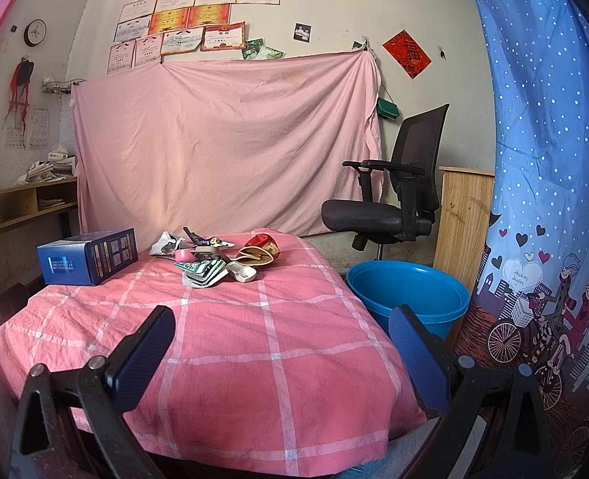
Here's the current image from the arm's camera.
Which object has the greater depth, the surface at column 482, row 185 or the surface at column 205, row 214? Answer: The surface at column 205, row 214.
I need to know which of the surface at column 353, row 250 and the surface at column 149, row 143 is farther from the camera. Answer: The surface at column 353, row 250.
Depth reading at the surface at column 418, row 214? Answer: About 97.7 centimeters.
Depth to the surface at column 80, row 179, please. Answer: About 98.9 centimeters.
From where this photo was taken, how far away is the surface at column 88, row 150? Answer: About 103.3 centimeters.
